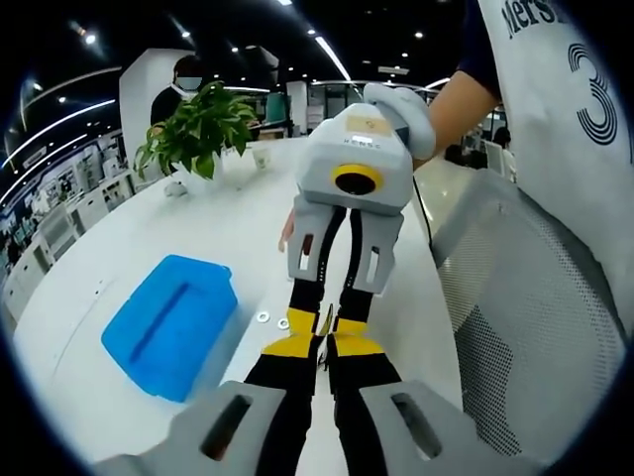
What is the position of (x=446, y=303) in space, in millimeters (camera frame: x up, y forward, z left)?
(-82, 224, -160)

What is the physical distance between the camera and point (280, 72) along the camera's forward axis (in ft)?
4.943

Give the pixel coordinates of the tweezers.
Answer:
(319, 339)

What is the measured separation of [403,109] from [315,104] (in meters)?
6.636

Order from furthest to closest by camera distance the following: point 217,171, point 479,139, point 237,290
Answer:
point 479,139 → point 217,171 → point 237,290

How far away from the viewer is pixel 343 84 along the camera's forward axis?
16.119ft

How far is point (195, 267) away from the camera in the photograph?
0.234 meters

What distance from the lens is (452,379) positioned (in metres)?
0.143

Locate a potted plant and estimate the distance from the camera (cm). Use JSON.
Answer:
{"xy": [199, 123], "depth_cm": 39.2}

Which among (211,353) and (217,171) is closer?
(211,353)

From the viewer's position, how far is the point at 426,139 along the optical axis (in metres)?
0.103

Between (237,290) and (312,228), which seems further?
(237,290)

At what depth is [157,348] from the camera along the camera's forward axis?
168mm

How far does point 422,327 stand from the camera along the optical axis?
202 mm

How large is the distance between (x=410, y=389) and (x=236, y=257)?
31.8 cm

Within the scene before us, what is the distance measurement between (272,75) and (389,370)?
2.141 m

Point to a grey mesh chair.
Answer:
[525, 298]

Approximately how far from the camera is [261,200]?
0.507m

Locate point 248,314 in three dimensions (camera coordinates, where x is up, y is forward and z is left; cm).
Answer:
(-9.0, 22.9, 8.7)

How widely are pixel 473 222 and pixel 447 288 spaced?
0.355ft
